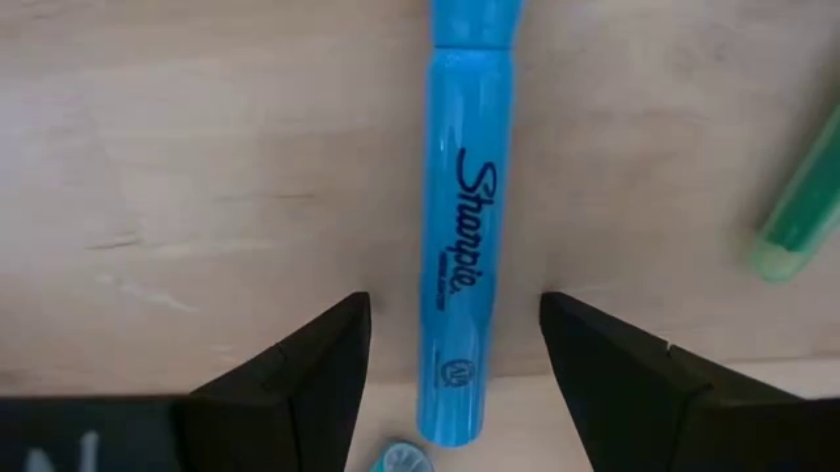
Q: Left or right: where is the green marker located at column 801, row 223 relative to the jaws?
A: Right
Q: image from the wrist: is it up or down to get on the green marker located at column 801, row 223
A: Up
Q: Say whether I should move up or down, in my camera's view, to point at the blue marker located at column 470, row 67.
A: Up
